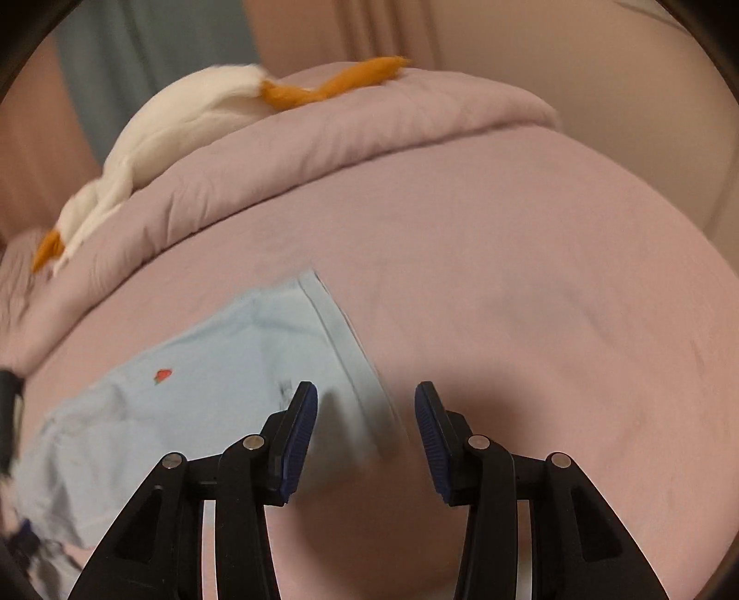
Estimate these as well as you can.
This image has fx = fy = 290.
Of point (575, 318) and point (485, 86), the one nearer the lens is point (575, 318).
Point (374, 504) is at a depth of 8.8 cm.
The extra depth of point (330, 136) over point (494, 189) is 6.6 cm.
